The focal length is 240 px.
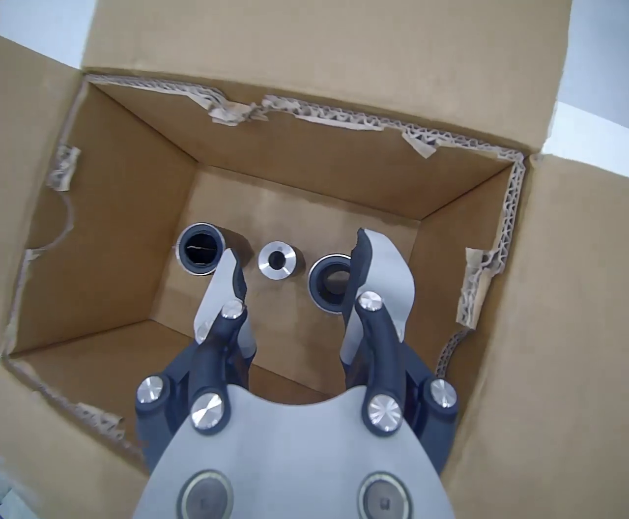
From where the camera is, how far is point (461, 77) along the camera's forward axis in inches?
4.16

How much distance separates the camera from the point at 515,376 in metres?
0.10

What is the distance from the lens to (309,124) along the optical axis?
0.14 metres

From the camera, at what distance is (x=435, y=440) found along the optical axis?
0.06 m

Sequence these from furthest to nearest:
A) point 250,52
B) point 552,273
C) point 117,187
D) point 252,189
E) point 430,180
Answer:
point 252,189 → point 117,187 → point 430,180 → point 250,52 → point 552,273

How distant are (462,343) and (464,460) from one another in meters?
0.06

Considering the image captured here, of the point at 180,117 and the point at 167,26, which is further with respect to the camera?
the point at 180,117

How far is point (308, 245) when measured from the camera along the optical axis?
27.4 centimetres

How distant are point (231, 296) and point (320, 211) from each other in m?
0.19

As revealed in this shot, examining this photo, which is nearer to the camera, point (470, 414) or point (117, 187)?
point (470, 414)

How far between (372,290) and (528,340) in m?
0.08

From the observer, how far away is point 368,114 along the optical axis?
0.393ft

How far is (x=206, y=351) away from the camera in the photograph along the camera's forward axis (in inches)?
2.96

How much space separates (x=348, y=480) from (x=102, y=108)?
0.27 metres

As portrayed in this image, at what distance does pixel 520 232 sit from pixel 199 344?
14.8 centimetres

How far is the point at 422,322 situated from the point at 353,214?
0.14m

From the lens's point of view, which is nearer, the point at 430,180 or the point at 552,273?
the point at 552,273

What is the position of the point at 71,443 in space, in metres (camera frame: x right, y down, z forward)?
(-0.156, 0.125, 0.133)

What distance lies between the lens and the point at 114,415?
0.15 meters

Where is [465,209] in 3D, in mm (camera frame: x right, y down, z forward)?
(106, -29, 155)

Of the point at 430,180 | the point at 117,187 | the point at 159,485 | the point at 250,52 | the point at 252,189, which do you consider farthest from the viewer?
the point at 252,189

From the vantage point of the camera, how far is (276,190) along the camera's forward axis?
0.930 feet

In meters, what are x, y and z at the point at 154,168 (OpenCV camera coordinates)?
(-0.164, -0.087, 0.239)
